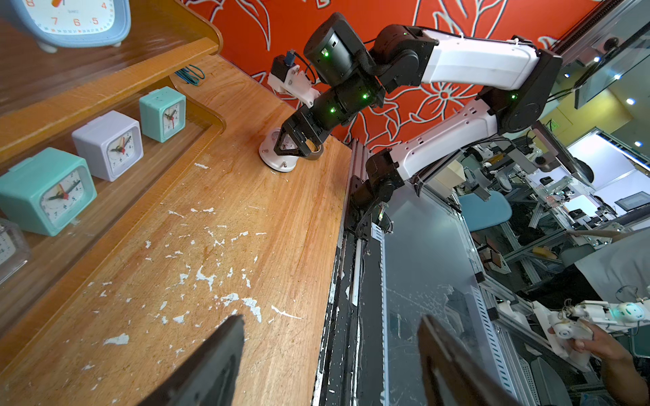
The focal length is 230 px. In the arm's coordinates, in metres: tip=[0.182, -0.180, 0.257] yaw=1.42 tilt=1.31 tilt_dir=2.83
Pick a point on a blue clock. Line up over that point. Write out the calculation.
Blue clock: at (64, 196)
Spot straight below the gripper: (210, 399)
Gap right in the picture ~ -0.198 m
Gap up in the picture ~ 0.132 m
Picture right, in the arm's axes = (cos(yaw), sin(yaw)) = (cos(1.42), sin(1.42)) = (0.150, 0.989)
Picture up, in the arm's axes = (-sin(yaw), cos(yaw)) = (-0.989, 0.150)
Move = gap right * picture right + gap up * picture up = -0.198 * (0.150, 0.989) + 0.132 * (-0.989, 0.150) = (-0.160, -0.176) m
New position = tip + move = (0.182, -0.180) + (-0.160, -0.176) = (0.022, -0.356) m
Distance to move = sqrt((-0.160)**2 + (-0.176)**2) = 0.238 m
Already lined up (within 0.02 m)? 0.238 >= 0.02, so no
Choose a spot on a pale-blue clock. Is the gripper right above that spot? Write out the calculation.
Pale-blue clock: at (163, 103)
Spot straight below the gripper: (210, 399)
Gap right in the picture ~ -0.186 m
Gap up in the picture ~ 0.295 m
Picture right, in the arm's axes = (cos(yaw), sin(yaw)) = (cos(1.42), sin(1.42)) = (0.150, 0.989)
Picture up, in the arm's axes = (-sin(yaw), cos(yaw)) = (-0.989, 0.150)
Move = gap right * picture right + gap up * picture up = -0.186 * (0.150, 0.989) + 0.295 * (-0.989, 0.150) = (-0.320, -0.140) m
New position = tip + move = (0.182, -0.180) + (-0.320, -0.140) = (-0.138, -0.320) m
Distance to move = sqrt((-0.320)**2 + (-0.140)**2) = 0.349 m
Lined up (within 0.02 m)? 0.349 >= 0.02, so no
